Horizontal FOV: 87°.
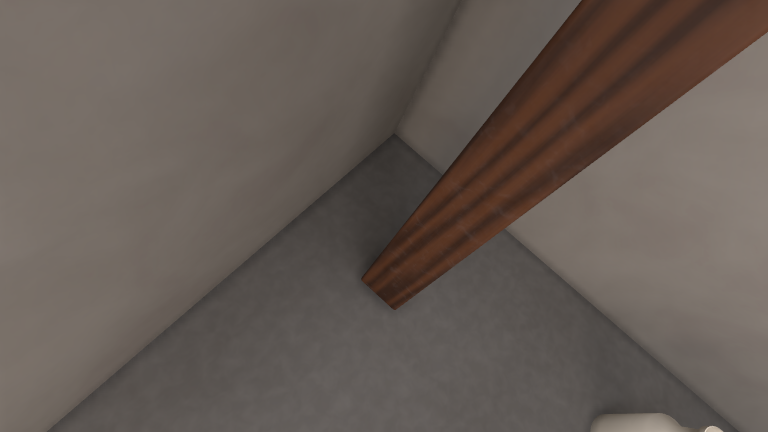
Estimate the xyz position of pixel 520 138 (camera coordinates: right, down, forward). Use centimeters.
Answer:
(22.5, -12.8, 66.9)

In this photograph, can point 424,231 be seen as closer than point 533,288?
Yes

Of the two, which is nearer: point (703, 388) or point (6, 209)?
point (6, 209)

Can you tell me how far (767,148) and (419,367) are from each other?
1145 mm

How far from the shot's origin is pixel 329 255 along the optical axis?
1.480 meters

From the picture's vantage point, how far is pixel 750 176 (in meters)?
1.062

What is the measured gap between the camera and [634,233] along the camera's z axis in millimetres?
1383

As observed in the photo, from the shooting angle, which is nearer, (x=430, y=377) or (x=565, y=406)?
(x=430, y=377)

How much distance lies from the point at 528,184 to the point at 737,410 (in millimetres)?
1652

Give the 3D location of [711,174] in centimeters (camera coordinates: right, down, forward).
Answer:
(90.2, -11.4, 111.7)

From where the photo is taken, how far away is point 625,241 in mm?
1426

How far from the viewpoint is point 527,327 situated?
1587 millimetres

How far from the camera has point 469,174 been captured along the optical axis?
0.793 m

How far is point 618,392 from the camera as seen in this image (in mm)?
1579

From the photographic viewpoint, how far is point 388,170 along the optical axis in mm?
1723

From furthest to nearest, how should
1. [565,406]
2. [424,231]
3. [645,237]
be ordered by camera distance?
[565,406]
[645,237]
[424,231]

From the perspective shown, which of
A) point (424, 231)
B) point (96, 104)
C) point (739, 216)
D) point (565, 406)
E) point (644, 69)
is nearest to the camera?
point (96, 104)

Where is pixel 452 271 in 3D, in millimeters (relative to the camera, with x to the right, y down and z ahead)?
(270, 219, 1599)

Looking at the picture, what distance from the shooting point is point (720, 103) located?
1003mm

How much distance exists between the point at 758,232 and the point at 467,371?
37.66 inches

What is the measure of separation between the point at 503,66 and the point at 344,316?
0.980m

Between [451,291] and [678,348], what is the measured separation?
0.919 metres

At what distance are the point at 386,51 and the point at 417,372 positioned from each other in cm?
102.5
